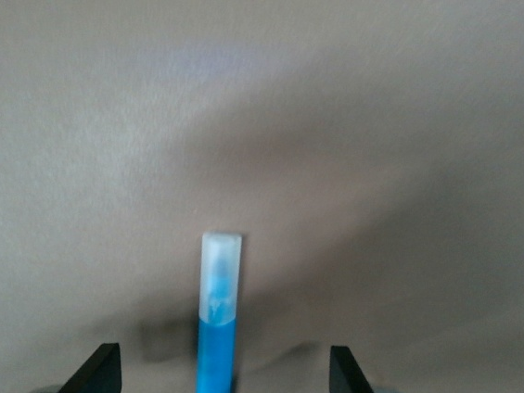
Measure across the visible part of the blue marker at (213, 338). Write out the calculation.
Actual span ≈ 1.6 cm
Edge pixels: (198, 338), (235, 340)
Apparent span = √((235 − 198)² + (340 − 338)²) = 37 px
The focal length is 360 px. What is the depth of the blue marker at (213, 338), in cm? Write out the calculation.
Depth = focal length × actual span ÷ apparent span = 360 × 1.6 ÷ 37 = 15.6 cm
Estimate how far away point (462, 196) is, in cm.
14.3
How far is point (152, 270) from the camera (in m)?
0.153
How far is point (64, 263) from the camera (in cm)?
15.3
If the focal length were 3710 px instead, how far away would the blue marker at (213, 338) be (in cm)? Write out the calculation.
Depth = focal length × actual span ÷ apparent span = 3710 × 1.6 ÷ 37 = 160.4 cm
